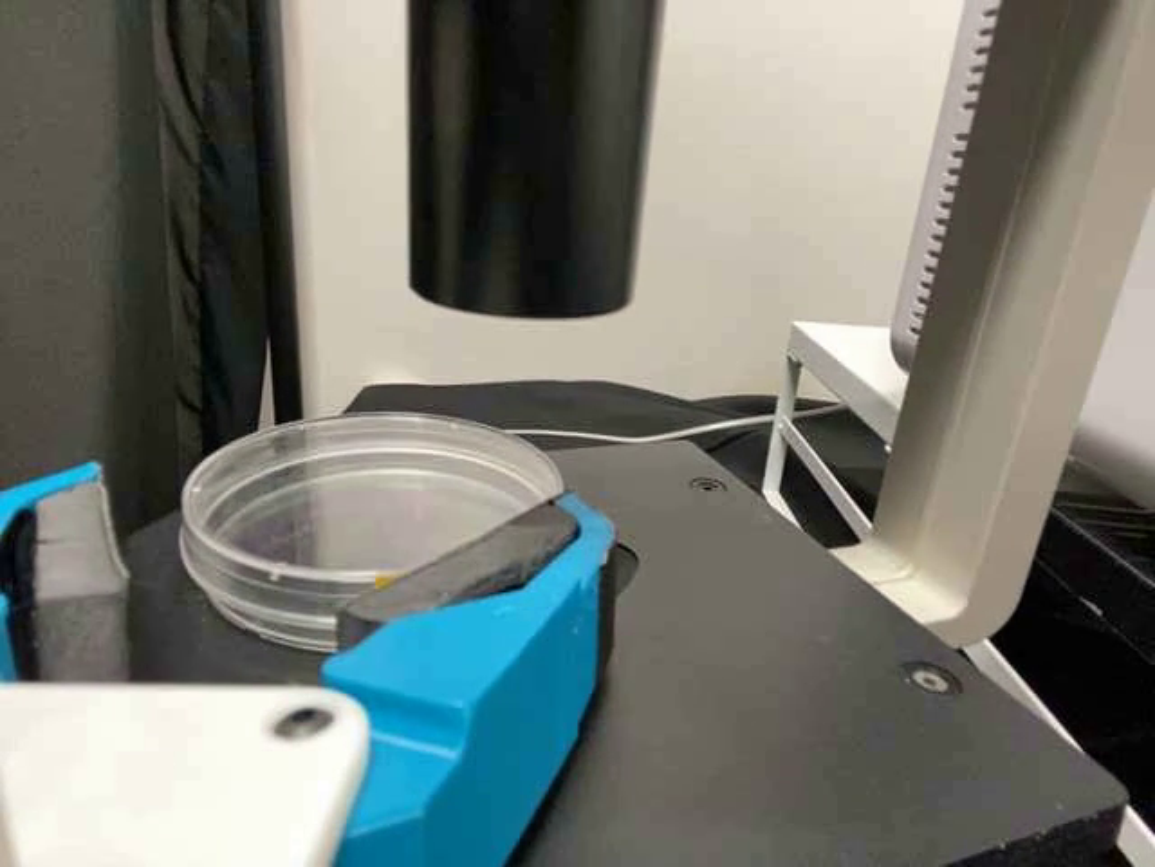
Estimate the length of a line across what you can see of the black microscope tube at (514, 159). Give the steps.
True size ≈ 3.8 cm
Edges: (410, 159), (645, 159)
Size in the image = 645 − 410 = 235 px
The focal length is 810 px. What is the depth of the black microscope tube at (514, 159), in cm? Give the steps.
Depth = focal length × true size ÷ size in the image = 810 × 3.8 ÷ 235 = 13.1 cm
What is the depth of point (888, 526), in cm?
22.0
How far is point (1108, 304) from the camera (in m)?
0.177
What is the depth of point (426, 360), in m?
0.736
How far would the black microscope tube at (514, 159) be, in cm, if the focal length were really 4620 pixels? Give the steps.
Depth = focal length × true size ÷ size in the image = 4620 × 3.8 ÷ 235 = 74.7 cm
